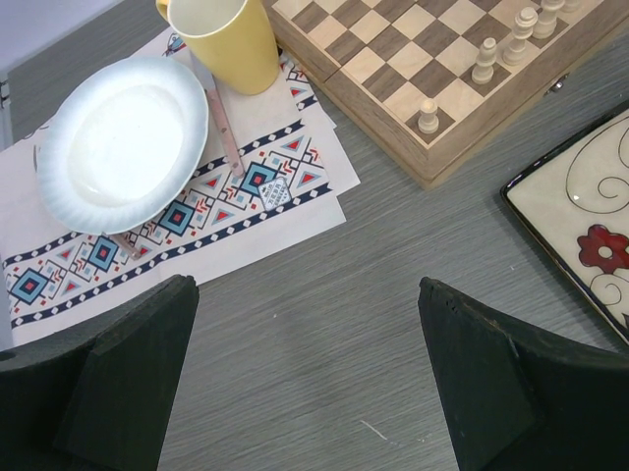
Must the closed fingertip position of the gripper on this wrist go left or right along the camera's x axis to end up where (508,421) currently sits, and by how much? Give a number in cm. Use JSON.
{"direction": "right", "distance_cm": 4.6}

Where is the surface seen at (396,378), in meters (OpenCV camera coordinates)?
(0.065, 0.113, 0.309)

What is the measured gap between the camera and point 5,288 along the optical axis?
43.3cm

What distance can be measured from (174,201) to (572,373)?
1.316 ft

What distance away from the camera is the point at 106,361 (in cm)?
8.4

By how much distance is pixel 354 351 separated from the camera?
0.32 meters

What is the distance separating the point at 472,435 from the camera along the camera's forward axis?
4.00 inches

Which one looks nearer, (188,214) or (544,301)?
(544,301)

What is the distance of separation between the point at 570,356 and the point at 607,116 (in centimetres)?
30.6

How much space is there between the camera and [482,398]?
9.6 cm

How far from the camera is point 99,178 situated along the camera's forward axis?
42.3 cm

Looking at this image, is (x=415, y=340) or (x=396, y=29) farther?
(x=396, y=29)

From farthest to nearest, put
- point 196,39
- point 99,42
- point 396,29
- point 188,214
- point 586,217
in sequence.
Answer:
point 99,42 > point 188,214 > point 396,29 > point 196,39 > point 586,217

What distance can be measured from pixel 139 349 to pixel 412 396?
255 millimetres

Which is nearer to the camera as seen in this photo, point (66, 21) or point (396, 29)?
point (396, 29)

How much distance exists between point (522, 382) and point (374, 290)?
0.25 metres

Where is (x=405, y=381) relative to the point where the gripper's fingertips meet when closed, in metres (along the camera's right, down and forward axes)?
(0.075, 0.097, 0.157)

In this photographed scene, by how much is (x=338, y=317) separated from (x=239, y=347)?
9.6 cm

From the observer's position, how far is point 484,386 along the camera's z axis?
0.10 metres

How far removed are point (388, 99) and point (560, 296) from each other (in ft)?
0.71

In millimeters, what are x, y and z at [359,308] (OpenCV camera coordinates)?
(38, 61, 331)

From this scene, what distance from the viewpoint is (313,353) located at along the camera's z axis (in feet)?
1.09

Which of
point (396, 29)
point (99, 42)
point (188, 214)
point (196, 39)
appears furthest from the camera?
point (99, 42)

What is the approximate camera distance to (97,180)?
16.64 inches

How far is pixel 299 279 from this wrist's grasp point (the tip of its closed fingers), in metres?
0.20

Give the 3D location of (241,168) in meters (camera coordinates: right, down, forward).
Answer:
(-0.075, -0.070, 0.392)

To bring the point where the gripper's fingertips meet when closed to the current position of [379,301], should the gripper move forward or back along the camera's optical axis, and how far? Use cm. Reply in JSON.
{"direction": "forward", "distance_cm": 17.8}
